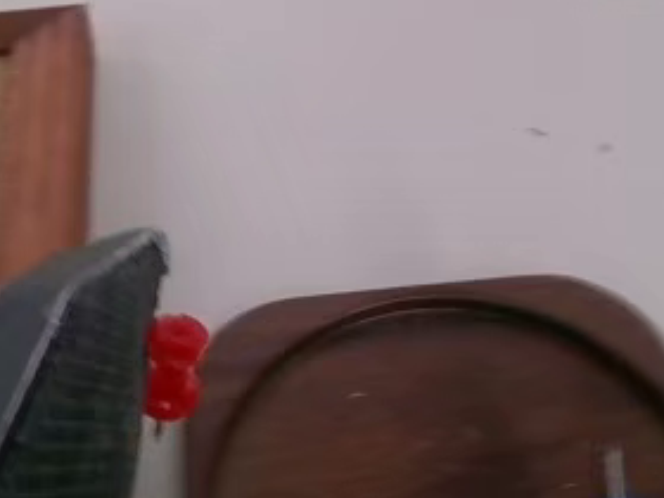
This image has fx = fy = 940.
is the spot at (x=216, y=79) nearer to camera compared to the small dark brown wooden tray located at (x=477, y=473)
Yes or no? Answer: no
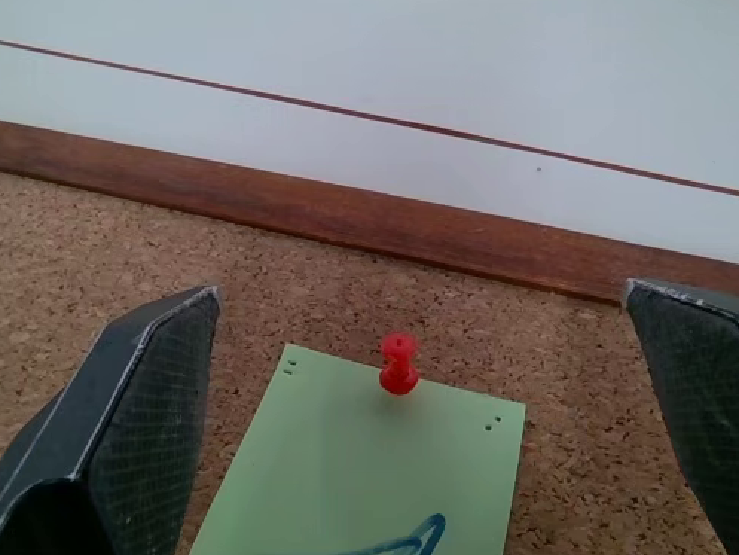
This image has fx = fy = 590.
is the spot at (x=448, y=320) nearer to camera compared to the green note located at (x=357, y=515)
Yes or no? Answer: no
